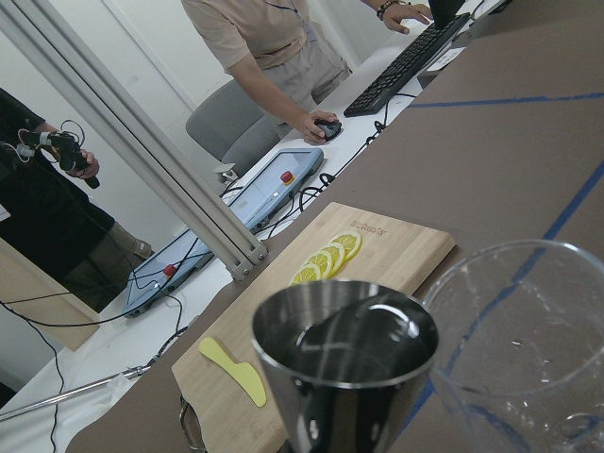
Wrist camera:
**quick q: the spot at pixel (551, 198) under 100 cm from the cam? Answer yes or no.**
Yes.

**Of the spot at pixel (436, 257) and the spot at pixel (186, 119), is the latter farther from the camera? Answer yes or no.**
Yes.

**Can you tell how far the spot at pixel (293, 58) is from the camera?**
160.7 cm.

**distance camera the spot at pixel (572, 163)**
45.1 cm.

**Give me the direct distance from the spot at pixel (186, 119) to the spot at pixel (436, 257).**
228.7 cm.

